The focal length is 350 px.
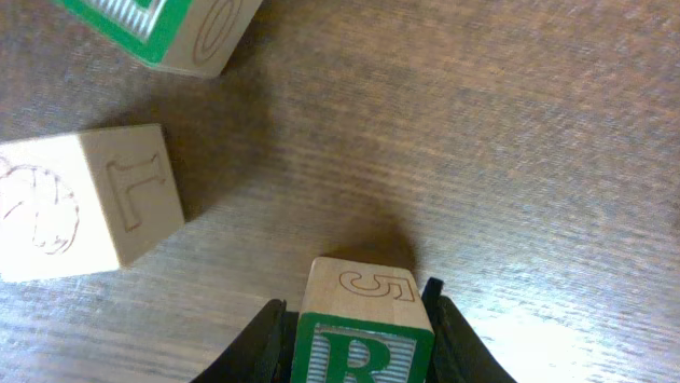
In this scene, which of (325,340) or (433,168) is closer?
(325,340)

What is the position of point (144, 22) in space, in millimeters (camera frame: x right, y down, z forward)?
(-35, -30, 62)

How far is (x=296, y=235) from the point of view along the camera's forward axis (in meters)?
0.103

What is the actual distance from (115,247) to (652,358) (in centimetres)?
15.4

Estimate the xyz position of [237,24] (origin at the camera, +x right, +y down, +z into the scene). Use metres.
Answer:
(-0.024, -0.040, 0.083)

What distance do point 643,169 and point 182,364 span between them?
151 mm

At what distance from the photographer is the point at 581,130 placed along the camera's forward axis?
0.092 metres

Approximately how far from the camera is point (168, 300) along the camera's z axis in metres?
0.111

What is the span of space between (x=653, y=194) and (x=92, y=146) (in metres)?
0.139

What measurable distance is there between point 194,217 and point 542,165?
0.328 feet

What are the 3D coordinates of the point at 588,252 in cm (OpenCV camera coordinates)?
(7.2, 1.8, 10.1)

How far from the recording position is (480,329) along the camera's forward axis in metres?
0.108

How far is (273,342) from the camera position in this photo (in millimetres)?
70

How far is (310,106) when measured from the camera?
0.094 meters

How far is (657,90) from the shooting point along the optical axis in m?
0.089

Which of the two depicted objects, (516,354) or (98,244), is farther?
(516,354)

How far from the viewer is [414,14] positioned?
0.087 meters

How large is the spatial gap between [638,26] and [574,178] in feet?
0.129

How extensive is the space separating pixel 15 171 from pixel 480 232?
0.367ft

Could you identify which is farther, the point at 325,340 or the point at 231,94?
the point at 231,94

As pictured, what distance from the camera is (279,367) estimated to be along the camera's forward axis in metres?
0.079
